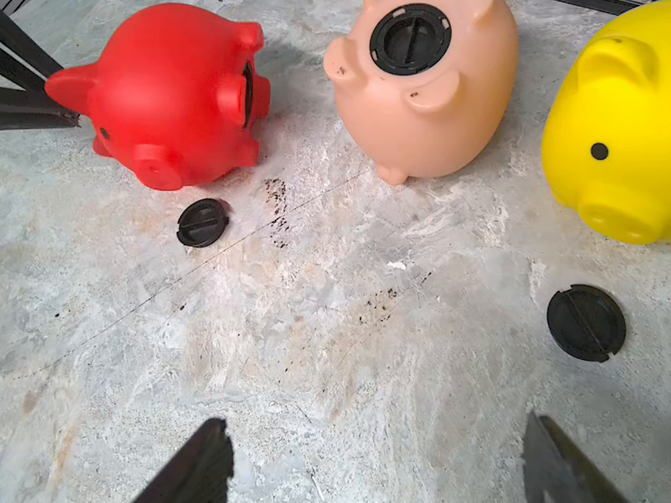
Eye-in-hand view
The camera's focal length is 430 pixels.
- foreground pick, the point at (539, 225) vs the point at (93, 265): point at (539, 225)
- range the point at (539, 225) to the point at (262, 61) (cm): 27
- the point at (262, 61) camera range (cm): 38
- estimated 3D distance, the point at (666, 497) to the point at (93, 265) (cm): 36
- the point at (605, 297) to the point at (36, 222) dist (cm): 41
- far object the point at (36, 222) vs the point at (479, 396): point at (36, 222)
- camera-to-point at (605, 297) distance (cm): 23
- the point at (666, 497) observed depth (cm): 20
